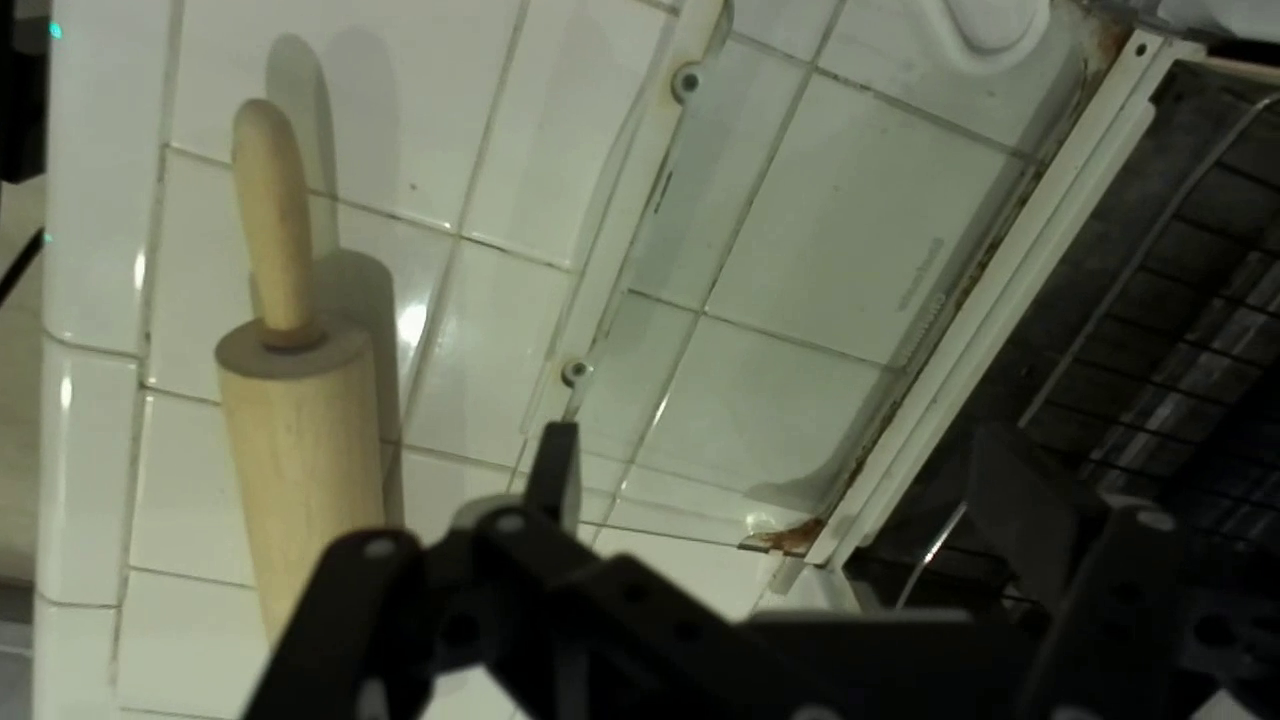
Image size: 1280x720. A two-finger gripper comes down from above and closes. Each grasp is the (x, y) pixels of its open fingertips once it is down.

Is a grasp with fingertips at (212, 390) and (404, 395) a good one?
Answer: Yes

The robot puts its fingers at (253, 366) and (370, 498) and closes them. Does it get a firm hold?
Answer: No

